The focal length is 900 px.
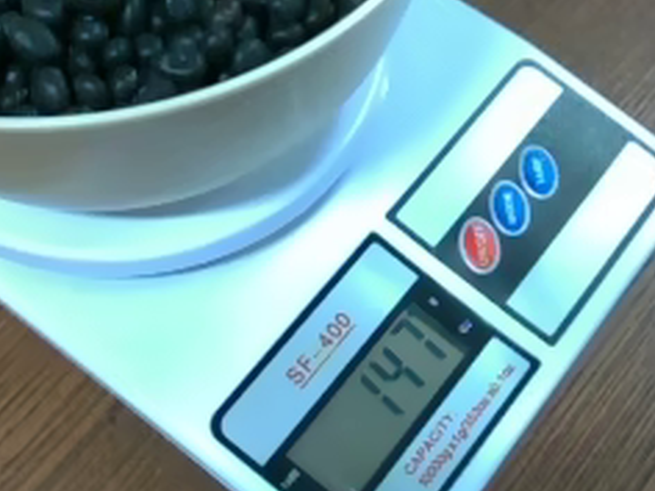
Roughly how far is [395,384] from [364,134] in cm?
7.0

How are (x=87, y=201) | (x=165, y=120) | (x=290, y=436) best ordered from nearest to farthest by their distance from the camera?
(x=165, y=120)
(x=87, y=201)
(x=290, y=436)

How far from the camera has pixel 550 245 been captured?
244 millimetres

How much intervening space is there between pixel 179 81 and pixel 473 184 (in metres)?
0.084

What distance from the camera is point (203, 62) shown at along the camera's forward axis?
0.217 metres

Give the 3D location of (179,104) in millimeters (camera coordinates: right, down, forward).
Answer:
(-25, -24, 157)

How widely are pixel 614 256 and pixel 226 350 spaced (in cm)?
10.8

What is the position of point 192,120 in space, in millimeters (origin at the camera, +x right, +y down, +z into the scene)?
(-24, -22, 165)

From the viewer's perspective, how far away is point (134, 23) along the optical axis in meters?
0.219

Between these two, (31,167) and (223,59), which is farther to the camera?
(223,59)

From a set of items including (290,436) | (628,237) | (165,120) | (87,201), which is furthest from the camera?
(628,237)

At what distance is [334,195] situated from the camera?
0.243 metres

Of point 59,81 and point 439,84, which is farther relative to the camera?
point 439,84

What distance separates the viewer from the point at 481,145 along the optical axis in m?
0.253

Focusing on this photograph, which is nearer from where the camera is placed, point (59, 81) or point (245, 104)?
point (245, 104)

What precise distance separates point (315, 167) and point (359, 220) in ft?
0.062

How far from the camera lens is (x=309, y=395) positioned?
22.1 centimetres

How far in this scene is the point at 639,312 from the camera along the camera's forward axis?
0.256 meters

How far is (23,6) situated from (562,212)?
0.480 feet

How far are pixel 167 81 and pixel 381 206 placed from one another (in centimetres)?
6.5

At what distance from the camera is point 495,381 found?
228 mm

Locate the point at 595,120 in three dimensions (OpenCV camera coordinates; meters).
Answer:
(0.076, -0.035, 0.259)

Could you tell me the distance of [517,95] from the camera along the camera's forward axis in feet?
0.853
